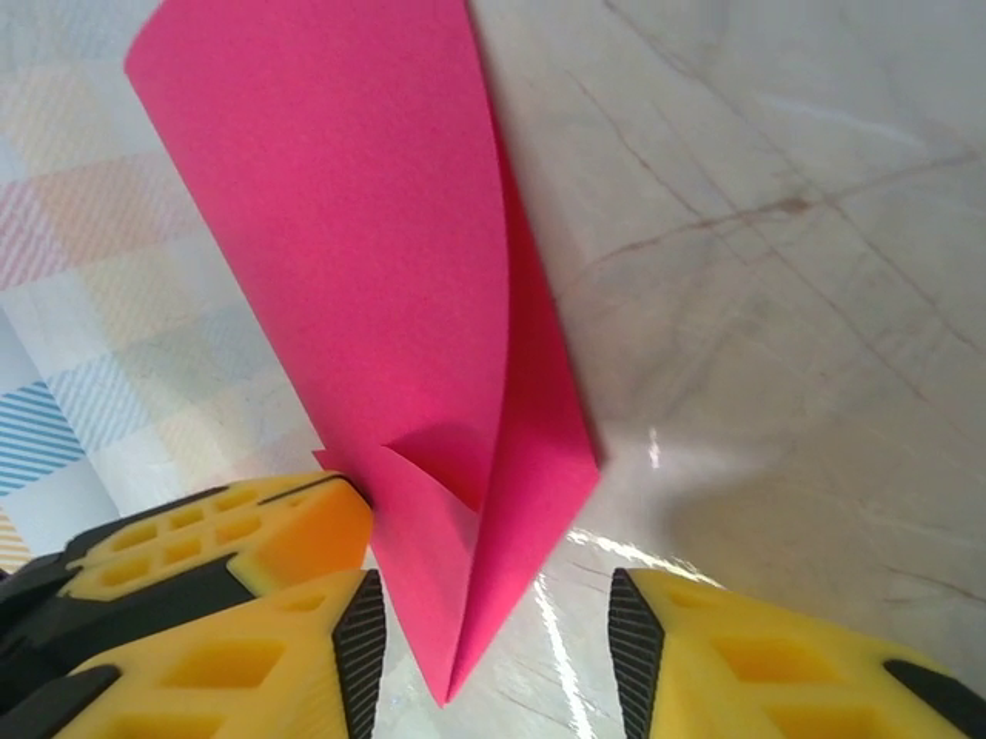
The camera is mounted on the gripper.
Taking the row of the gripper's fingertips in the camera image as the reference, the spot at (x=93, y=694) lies below it.
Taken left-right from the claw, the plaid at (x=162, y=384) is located 14.0 centimeters to the left.
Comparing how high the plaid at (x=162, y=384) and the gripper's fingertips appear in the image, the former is higher.
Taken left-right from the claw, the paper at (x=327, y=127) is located 2.8 centimeters to the left.
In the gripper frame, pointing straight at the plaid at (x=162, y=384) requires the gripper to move down.
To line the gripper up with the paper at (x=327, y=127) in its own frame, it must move 6.5 centimeters up.
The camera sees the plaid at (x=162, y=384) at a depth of 25.7 centimeters.
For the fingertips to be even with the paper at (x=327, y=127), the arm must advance 4.2 centimeters.
